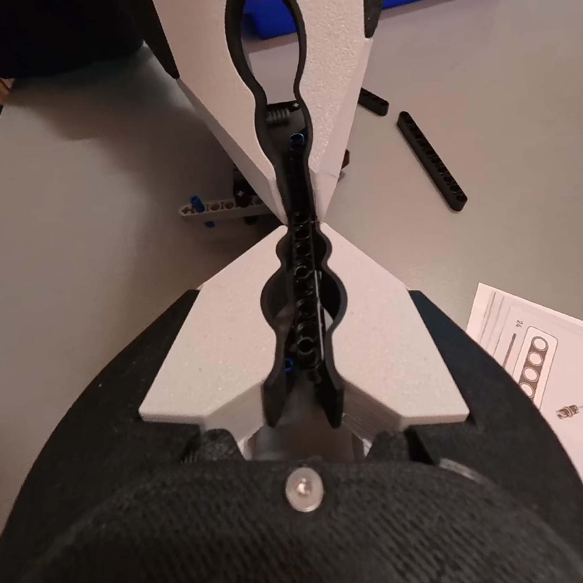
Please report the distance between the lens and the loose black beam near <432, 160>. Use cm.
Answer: 20 centimeters
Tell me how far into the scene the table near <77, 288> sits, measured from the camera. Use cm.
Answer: 20 centimeters
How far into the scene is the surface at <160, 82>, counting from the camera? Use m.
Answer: 0.27 meters
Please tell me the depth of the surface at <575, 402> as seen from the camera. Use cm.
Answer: 15 centimeters
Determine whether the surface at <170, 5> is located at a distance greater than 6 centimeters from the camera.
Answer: yes
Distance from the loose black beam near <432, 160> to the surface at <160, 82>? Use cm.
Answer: 23 centimeters
